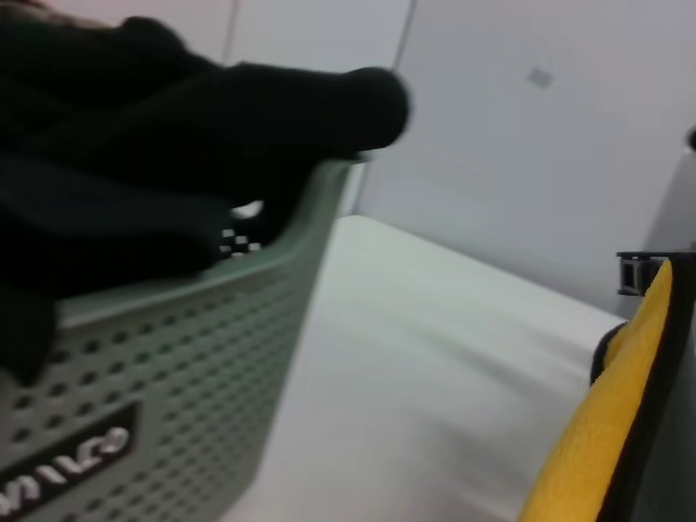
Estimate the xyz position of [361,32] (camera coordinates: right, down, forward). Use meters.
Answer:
(0.025, -0.275, 0.790)

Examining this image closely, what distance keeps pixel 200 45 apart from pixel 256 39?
78mm

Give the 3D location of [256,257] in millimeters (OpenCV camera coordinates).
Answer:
(-29, -2, 228)

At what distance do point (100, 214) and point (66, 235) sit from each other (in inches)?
0.49

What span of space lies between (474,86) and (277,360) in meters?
0.672

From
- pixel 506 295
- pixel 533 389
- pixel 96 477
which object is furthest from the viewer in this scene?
pixel 506 295

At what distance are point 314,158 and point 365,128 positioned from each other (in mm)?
23

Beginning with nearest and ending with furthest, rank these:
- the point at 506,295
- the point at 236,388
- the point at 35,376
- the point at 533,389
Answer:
the point at 35,376 < the point at 236,388 < the point at 533,389 < the point at 506,295

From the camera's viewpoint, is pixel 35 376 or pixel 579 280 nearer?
pixel 35 376

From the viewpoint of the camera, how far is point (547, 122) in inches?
33.64

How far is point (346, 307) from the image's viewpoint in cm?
60.8

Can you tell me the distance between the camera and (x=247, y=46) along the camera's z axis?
1.974ft

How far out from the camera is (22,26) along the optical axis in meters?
0.270

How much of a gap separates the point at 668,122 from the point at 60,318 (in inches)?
32.50

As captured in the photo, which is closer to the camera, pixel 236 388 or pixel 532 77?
pixel 236 388

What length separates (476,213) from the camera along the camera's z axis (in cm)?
90.8

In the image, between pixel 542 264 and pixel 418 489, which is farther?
pixel 542 264

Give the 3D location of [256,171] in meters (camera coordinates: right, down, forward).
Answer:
(-0.031, -0.034, 0.242)

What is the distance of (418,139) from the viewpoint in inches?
35.84

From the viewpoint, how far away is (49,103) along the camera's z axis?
262 millimetres

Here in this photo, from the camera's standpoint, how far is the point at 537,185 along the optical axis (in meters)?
0.874

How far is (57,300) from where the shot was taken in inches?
6.29

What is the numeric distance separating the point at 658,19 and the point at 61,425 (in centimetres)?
83.6
